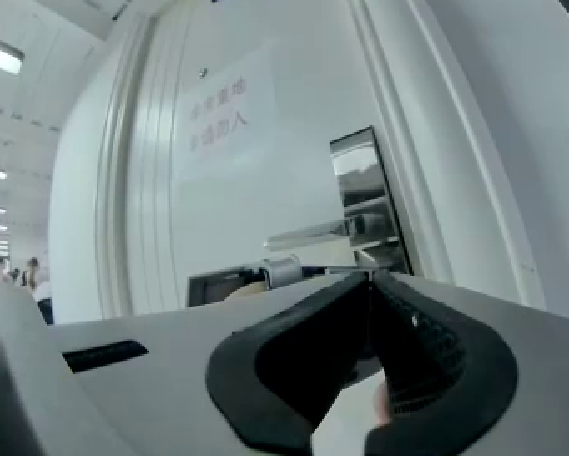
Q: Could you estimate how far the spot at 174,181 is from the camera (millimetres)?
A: Roughly 603 mm
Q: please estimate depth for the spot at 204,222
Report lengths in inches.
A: Roughly 20.8 in
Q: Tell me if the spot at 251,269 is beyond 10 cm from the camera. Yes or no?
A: Yes
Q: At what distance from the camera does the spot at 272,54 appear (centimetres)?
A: Roughly 43.3 cm
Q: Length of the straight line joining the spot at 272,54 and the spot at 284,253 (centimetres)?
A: Roughly 37.9 cm
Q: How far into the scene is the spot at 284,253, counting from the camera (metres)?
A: Roughly 0.409 m
